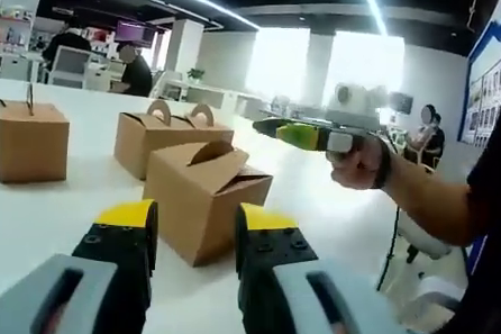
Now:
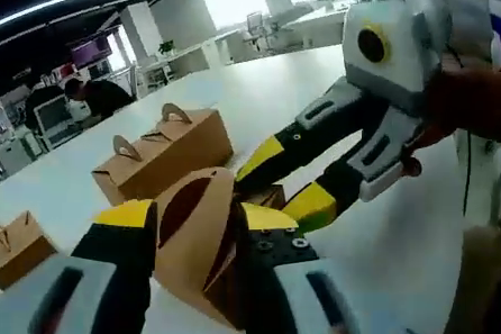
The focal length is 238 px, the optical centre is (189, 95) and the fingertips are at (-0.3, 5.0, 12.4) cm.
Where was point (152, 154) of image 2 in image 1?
[178, 127]
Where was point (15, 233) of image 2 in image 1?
[39, 108]
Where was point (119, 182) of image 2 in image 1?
[148, 128]
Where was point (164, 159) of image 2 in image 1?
[187, 133]
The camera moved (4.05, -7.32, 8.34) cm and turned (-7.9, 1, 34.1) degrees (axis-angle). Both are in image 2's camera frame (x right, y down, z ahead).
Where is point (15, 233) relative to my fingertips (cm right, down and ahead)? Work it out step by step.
Same point in image 1: (39, 108)
Lens distortion: too large to triangulate
Depth ~ 19.4 cm
Right of the camera ~ -21.4 cm
Down from the camera ~ 16.8 cm
Offset = (right, down, depth) - fingertips = (-21.4, 16.8, 19.4) - (-0.3, 5.0, 12.4) = (-21.1, 11.8, 7.0) cm
Between the fingers? no
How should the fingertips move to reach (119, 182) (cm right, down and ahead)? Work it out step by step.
Same point in image 1: (148, 128)
Lens distortion: too large to triangulate
Depth ~ 25.7 cm
Right of the camera ~ -8.2 cm
Down from the camera ~ 10.1 cm
Offset = (right, down, depth) - fingertips = (-8.2, 10.1, 25.7) - (-0.3, 5.0, 12.4) = (-7.9, 5.1, 13.3) cm
Between the fingers? no
